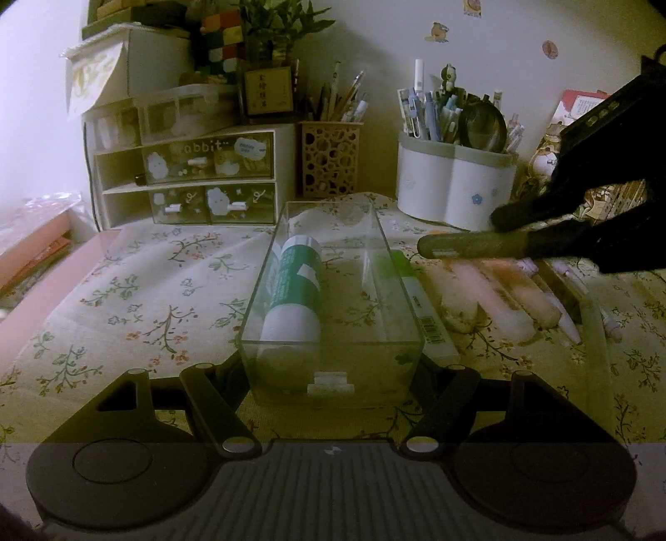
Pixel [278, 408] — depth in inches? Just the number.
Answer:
5.3
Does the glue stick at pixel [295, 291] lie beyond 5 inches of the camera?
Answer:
yes
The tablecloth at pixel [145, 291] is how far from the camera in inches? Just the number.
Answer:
8.0
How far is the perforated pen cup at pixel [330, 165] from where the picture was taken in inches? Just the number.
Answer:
14.3
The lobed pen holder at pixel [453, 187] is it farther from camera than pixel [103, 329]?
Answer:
yes
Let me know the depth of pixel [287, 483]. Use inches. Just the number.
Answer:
1.9
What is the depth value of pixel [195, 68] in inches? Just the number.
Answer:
11.2
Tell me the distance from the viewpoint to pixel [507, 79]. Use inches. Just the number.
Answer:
12.9
